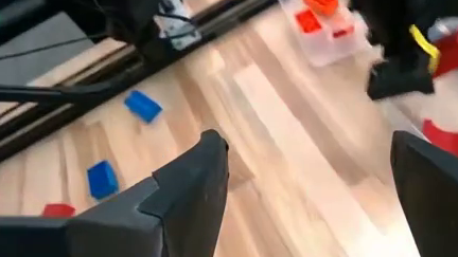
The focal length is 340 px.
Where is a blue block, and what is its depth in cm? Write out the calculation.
Location: (102, 177)
Opposite edges: (89, 185), (114, 174)
Span in pixels = sqrt((114 - 89)**2 + (185 - 174)**2) = 27 px
Real span ~ 3.8 cm
Distance = focal length * real span / span in pixels = 340 * 3.8 / 27 = 47.9 cm
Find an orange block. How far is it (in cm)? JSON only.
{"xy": [320, 1], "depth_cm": 59.4}
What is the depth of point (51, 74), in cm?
70.2
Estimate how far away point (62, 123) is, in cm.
61.3
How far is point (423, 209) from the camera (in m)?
0.085
